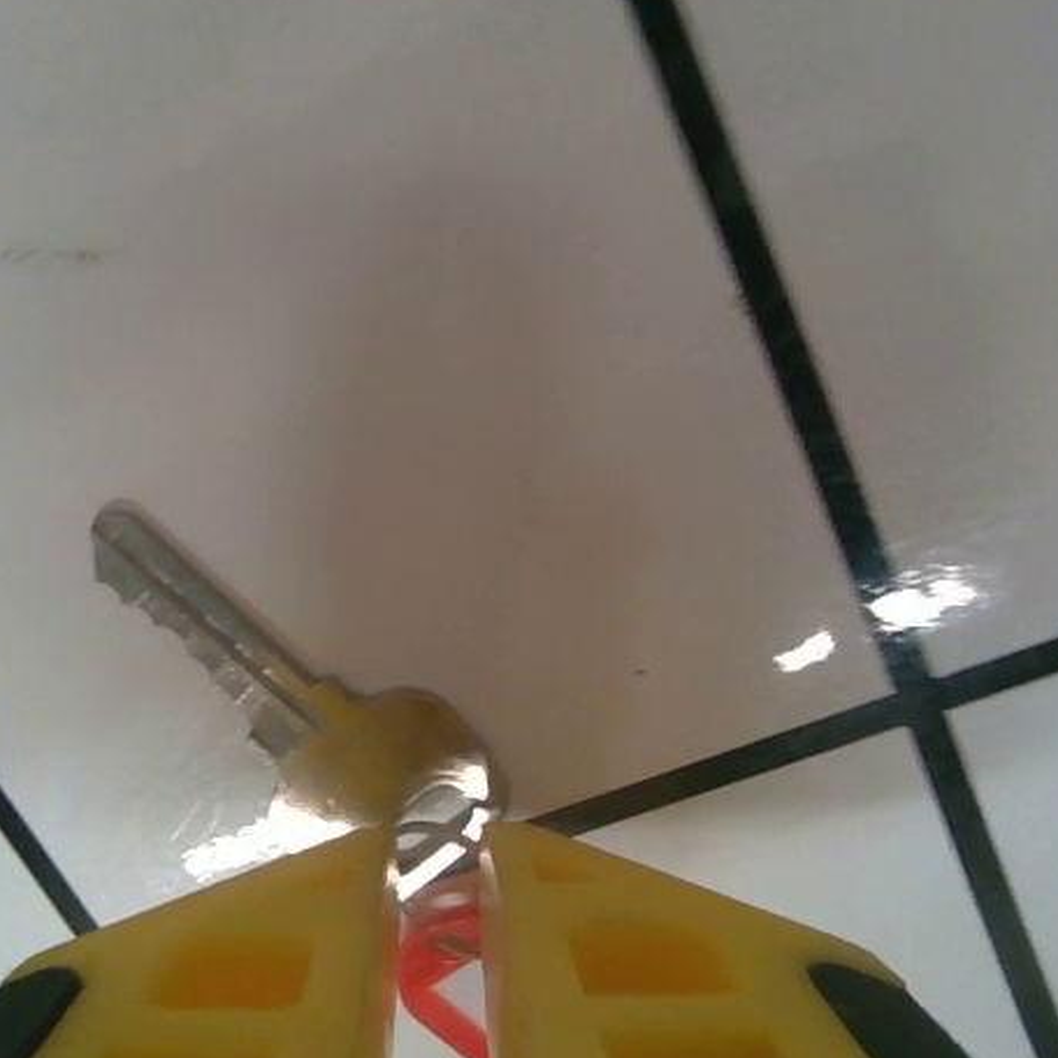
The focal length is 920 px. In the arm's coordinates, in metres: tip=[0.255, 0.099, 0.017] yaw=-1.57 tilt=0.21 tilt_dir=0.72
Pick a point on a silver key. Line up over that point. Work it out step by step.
Silver key: pixel (258, 653)
Going straight down, the gripper lands at: (449, 823)
Offset right in the picture ≈ -0.020 m
Offset up in the picture ≈ 0.020 m
Picture right, in the arm's axes = (cos(yaw), sin(yaw)) = (cos(-1.57), sin(-1.57)) = (0.001, -1.000)
Picture up, in the arm's axes = (-sin(yaw), cos(yaw)) = (1.000, 0.001)
Move = offset right × picture right + offset up × picture up = -0.020 × (0.001, -1.000) + 0.020 × (1.000, 0.001) = (0.020, 0.020) m
Target = tip + move = (0.255, 0.099) + (0.020, 0.020) = (0.275, 0.119) m
Length of the move = √(0.020² + 0.020²) = 0.028 m
Lined up to begin with (within 0.02 m)? 0.028 ≥ 0.02, so no
